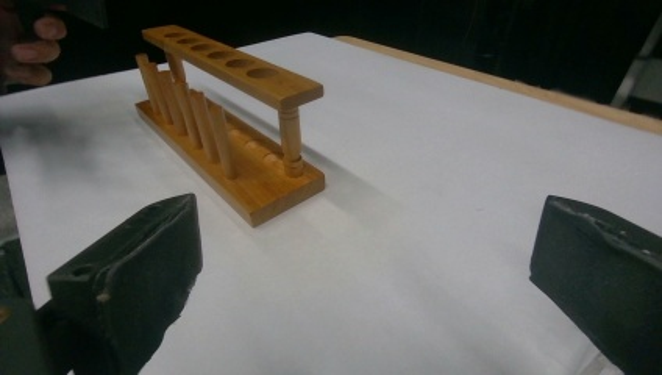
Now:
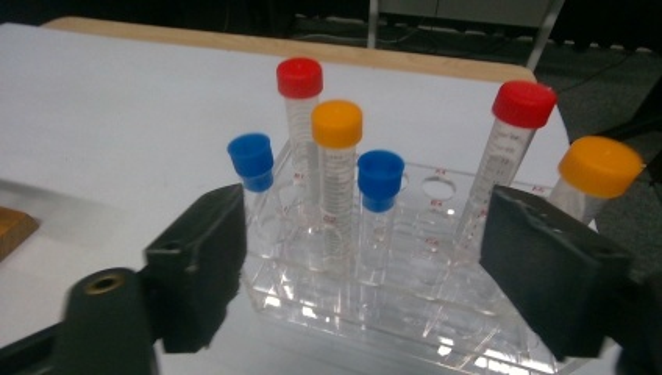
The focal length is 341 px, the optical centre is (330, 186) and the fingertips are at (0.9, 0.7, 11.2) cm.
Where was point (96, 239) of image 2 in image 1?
[373, 220]
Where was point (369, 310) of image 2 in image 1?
out of view
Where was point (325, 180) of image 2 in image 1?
out of view
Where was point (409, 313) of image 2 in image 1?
out of view
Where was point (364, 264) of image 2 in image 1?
out of view
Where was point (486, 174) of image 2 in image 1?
out of view
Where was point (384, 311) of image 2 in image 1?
out of view
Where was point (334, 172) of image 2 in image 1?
out of view
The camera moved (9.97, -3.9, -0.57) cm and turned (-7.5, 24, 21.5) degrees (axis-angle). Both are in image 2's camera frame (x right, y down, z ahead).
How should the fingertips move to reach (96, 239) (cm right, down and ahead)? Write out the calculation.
Same point in image 1: (373, 220)
Lens distortion: small
Without the rotation = (373, 220) rotated by (7.5, -24, -21.5) degrees = (232, 185)
Parallax in x = 232 - 96 = 136 px
Pixels from centre = 232 - 330 = -98 px
Depth = (focal length × move right - pixels from centre × move ahead) / parallax = (341 × 9.97 - (-98) × (-0.57)) / 136 = (3399.77 - 55.86) / 136 = 3343.91 / 136 = 24.6 cm
Right of the camera ≈ -17.1 cm
Down from the camera ≈ 3.9 cm
Offset = (right, down, depth) - fingertips = (-17.1, 3.9, 24.6) - (0.9, 0.7, 11.2) = (-18.0, 3.2, 13.4) cm
Is that point where the fingertips would close? no
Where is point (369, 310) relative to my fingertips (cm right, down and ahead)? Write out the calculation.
Same point in image 1: out of view, so can't triangulate
Depth by eye ≈ 18.7 cm
Right of the camera = (x - centre x) × depth / focal length = (369 - 330) × 18.7 / 341 = 2.1 cm
Down from the camera = (y - centre y) × depth / focal length = (310 - 186) × 18.7 / 341 = 6.8 cm
Offset = (right, down, depth) - fingertips = (2.1, 6.8, 18.7) - (0.9, 0.7, 11.2) = (1.2, 6.1, 7.5) cm
Is that point where the fingertips would close? no
